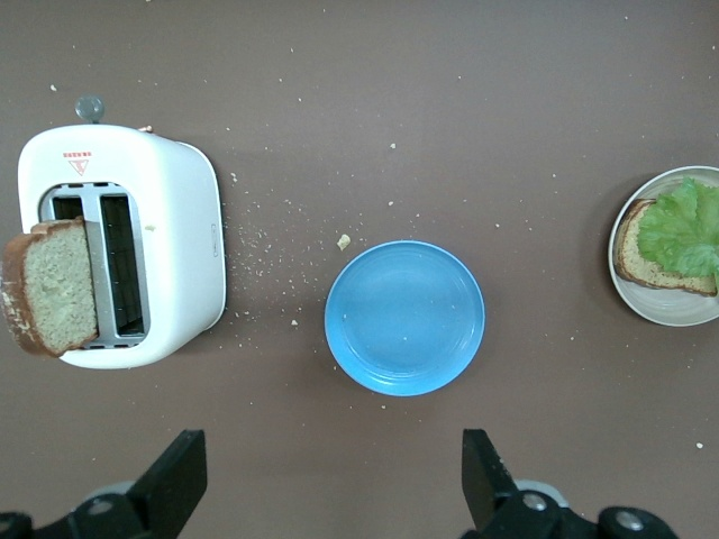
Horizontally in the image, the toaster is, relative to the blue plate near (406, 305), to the left.
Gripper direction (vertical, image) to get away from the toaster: down.
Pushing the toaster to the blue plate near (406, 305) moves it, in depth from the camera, farther
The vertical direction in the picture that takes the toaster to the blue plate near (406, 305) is down.
